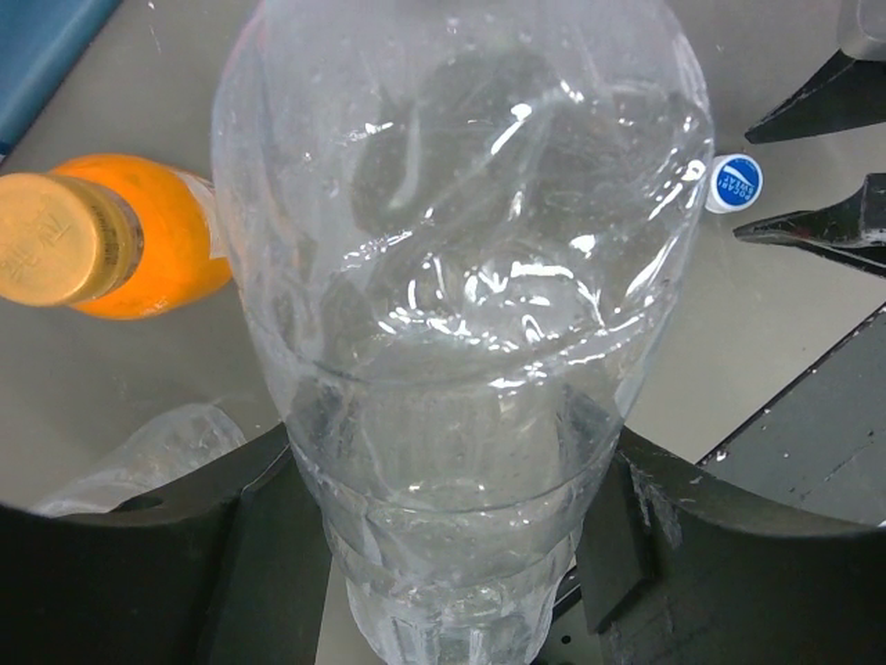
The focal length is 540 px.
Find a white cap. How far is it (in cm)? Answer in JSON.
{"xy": [737, 173], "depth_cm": 28.4}
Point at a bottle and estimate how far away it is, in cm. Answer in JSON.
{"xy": [105, 232], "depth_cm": 16.4}
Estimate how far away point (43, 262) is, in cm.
15.8
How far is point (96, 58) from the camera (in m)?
0.25
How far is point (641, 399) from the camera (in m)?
0.32
